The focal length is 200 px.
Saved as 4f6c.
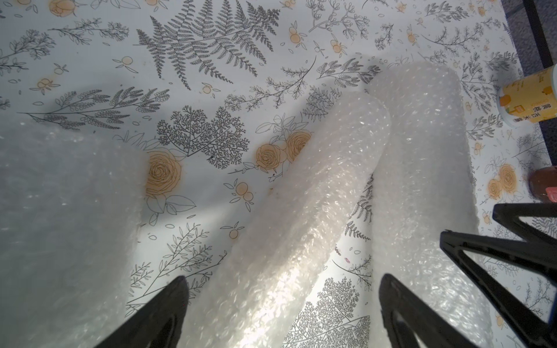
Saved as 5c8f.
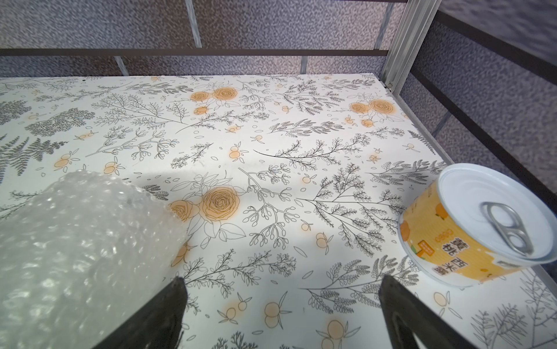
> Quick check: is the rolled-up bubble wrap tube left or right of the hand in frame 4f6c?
right
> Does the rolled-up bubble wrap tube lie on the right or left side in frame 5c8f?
left
